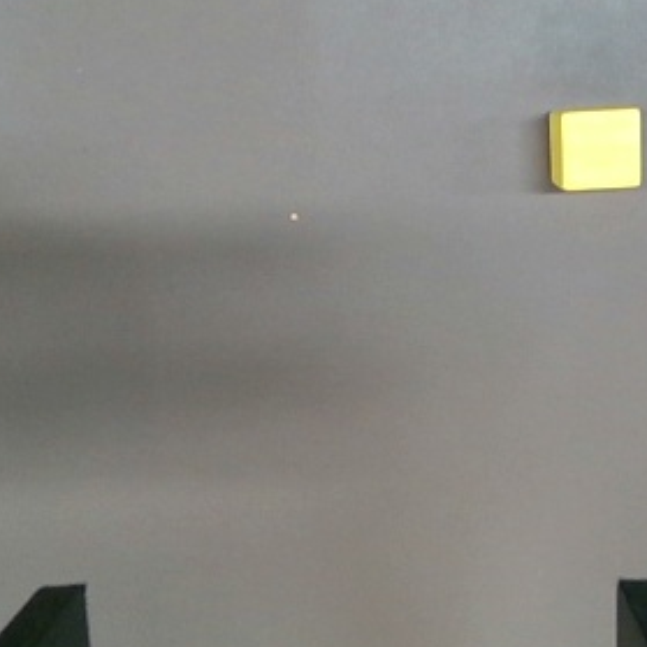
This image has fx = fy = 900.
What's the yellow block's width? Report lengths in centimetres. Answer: 5.6 centimetres.
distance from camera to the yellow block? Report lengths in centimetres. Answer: 56.0 centimetres.
